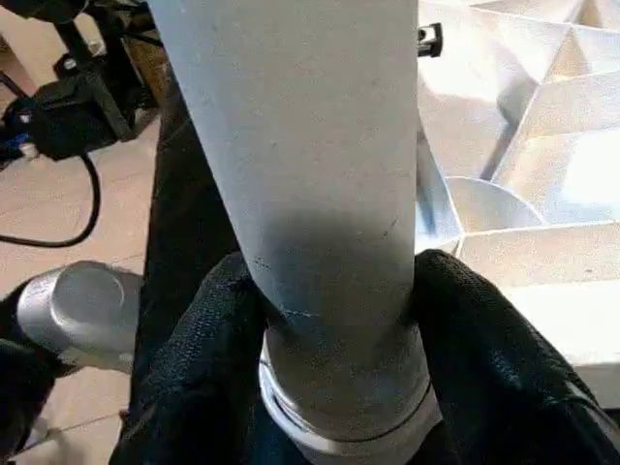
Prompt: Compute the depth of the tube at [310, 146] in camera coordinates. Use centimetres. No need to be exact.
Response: 6

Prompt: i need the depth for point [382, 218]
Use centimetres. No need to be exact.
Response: 7

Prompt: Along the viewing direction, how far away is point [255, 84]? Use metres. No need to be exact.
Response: 0.06

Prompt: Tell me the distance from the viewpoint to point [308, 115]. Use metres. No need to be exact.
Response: 0.06

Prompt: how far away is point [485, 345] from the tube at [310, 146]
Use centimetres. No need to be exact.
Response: 5

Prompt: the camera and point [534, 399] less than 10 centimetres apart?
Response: Yes.

